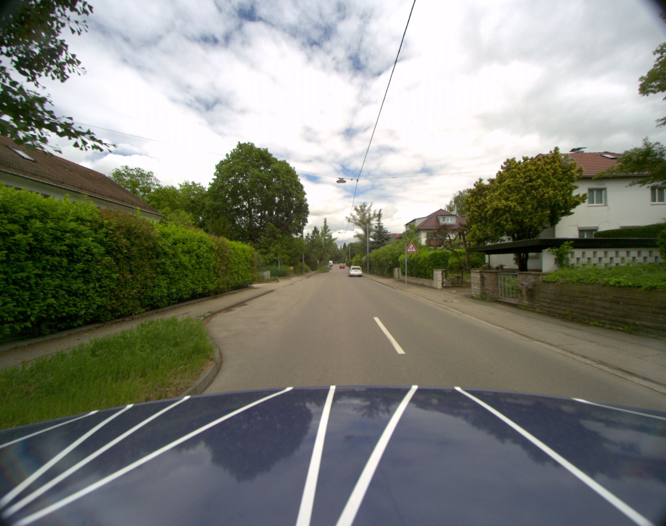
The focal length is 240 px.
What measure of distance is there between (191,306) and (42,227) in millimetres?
5617

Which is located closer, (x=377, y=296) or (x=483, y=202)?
(x=377, y=296)

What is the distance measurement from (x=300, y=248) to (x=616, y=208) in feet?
97.7

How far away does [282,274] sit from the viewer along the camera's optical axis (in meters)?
31.2

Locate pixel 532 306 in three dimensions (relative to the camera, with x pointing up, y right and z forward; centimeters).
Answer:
(-134, 607, 739)

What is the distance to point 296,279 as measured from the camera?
29.9 m

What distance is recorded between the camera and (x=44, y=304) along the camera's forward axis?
4.82 metres

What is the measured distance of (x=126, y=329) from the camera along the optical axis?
20.9 ft

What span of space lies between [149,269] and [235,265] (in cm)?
636

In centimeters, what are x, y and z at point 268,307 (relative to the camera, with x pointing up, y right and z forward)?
(-187, -273, 1024)

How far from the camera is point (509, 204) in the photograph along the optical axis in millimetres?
13339

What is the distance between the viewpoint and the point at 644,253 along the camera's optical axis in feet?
33.4

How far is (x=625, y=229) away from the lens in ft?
43.3

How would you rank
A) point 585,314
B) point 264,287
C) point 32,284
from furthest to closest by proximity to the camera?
1. point 264,287
2. point 585,314
3. point 32,284

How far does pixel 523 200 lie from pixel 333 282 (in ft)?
51.4

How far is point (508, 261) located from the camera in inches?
777

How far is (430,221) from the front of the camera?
40.3 metres

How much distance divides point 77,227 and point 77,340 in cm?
259

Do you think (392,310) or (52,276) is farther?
(392,310)

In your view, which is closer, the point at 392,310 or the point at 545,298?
the point at 545,298

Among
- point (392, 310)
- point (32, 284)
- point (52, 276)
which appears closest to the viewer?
point (32, 284)

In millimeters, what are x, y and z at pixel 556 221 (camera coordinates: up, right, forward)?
(2422, 12970, 14096)

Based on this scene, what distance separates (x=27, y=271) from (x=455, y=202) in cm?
6969
